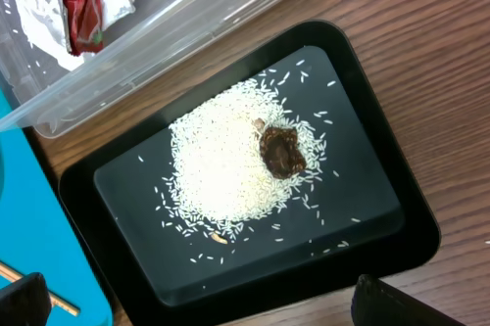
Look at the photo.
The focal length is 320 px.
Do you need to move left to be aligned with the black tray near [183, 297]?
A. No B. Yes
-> B
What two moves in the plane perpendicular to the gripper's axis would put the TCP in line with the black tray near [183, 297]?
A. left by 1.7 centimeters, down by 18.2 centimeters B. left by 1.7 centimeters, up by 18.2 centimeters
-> A
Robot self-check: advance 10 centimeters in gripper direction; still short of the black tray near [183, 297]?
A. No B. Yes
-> B
